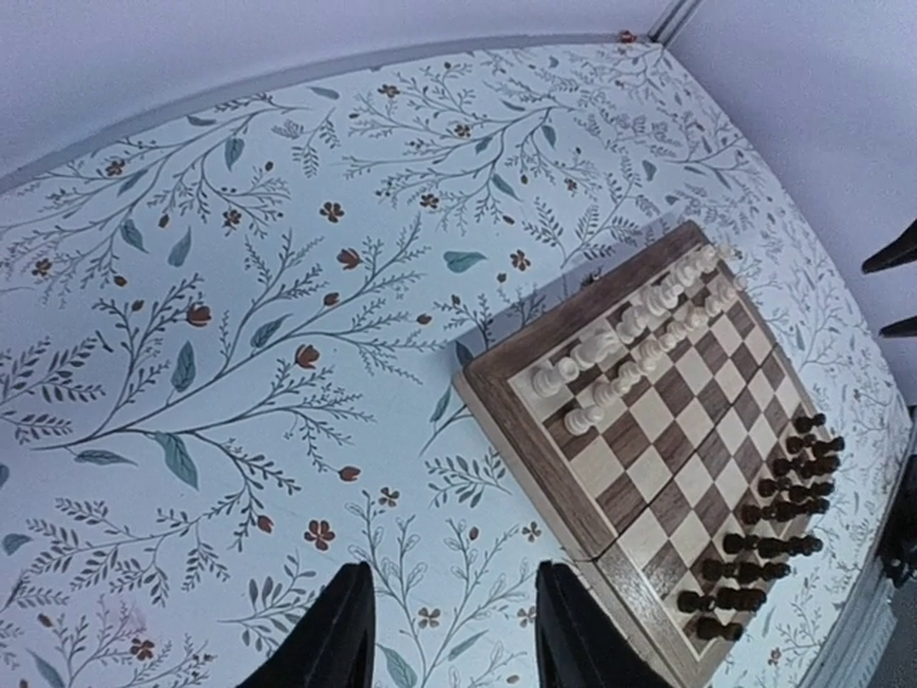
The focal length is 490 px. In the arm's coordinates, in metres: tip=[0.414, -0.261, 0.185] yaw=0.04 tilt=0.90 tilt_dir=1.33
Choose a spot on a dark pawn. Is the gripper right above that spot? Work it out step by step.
Dark pawn: at (711, 629)
Going straight down, the gripper lands at: (351, 552)
Error right in the picture ~ 0.231 m
Error up in the picture ~ -0.070 m
Picture right, in the arm's axes = (cos(yaw), sin(yaw)) = (cos(0.04), sin(0.04)) = (0.999, 0.040)
Picture up, in the arm's axes = (-sin(yaw), cos(yaw)) = (-0.040, 0.999)
Move = error right * picture right + error up * picture up = 0.231 * (0.999, 0.040) + (-0.070) * (-0.040, 0.999) = (0.234, -0.061) m
Target = tip + move = (0.414, -0.261) + (0.234, -0.061) = (0.648, -0.322) m
Distance to move = sqrt(0.234**2 + (-0.061)**2) = 0.242 m
Lined up (within 0.02 m)? 0.242 >= 0.02, so no
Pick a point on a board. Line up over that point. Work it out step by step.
Board: at (641, 495)
Going straight down, the gripper lands at: (351, 552)
Error right in the picture ~ 0.178 m
Error up in the picture ~ 0.031 m
Picture right, in the arm's axes = (cos(yaw), sin(yaw)) = (cos(0.04), sin(0.04)) = (0.999, 0.040)
Picture up, in the arm's axes = (-sin(yaw), cos(yaw)) = (-0.040, 0.999)
Move = error right * picture right + error up * picture up = 0.178 * (0.999, 0.040) + 0.031 * (-0.040, 0.999) = (0.177, 0.038) m
Target = tip + move = (0.414, -0.261) + (0.177, 0.038) = (0.591, -0.223) m
Distance to move = sqrt(0.177**2 + 0.038**2) = 0.181 m
Lined up already (within 0.02 m)? 0.181 >= 0.02, so no
